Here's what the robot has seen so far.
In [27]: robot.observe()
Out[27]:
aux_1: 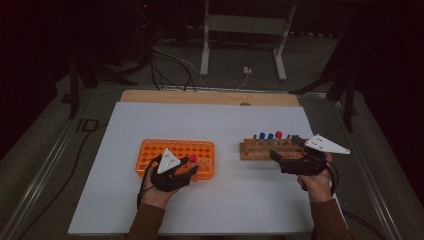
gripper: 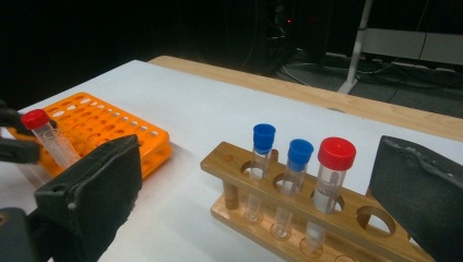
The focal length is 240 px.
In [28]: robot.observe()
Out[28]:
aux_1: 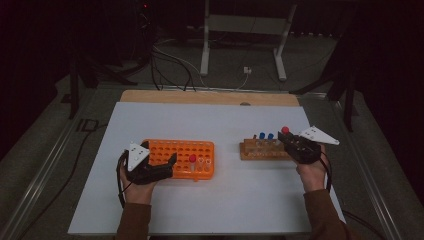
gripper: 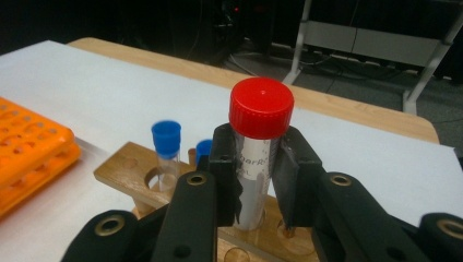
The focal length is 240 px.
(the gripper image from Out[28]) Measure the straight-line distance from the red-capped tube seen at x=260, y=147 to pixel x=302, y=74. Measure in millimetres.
1839 mm
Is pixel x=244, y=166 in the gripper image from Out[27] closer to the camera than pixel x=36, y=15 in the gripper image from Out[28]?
Yes
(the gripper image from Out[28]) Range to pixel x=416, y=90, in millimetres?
1393 mm
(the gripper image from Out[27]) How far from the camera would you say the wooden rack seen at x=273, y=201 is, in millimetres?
177 mm
